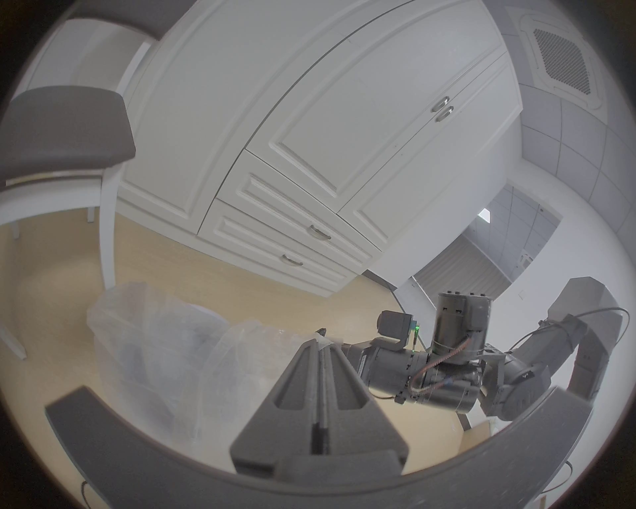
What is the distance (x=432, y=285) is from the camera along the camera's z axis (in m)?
5.568

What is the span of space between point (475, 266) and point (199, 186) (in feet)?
24.254

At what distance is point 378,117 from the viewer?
0.441m

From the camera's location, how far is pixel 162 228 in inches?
19.84

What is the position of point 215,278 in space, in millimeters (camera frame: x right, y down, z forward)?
(-394, 90, 598)

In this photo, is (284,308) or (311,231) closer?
(311,231)

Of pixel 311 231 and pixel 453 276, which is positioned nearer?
pixel 311 231

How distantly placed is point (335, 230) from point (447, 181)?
0.610 metres

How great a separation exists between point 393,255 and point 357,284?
2.004 feet

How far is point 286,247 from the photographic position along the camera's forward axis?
0.710 metres

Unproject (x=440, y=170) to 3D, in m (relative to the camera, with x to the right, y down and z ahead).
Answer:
(0.548, -0.380, 0.619)

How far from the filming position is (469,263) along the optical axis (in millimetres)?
4923

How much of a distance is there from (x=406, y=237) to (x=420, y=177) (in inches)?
48.44

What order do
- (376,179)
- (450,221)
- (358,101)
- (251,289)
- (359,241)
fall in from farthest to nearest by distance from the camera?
(450,221), (359,241), (251,289), (376,179), (358,101)

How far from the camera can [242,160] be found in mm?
446

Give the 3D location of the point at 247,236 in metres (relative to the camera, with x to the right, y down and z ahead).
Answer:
(-0.268, -0.073, 0.628)

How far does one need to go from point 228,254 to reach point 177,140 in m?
0.457

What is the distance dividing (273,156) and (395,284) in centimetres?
237.6

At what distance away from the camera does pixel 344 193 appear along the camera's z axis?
610 millimetres

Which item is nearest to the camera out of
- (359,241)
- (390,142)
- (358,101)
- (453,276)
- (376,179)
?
(358,101)

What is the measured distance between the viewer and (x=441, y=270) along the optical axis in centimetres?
550.1

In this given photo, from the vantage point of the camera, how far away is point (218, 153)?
412 mm
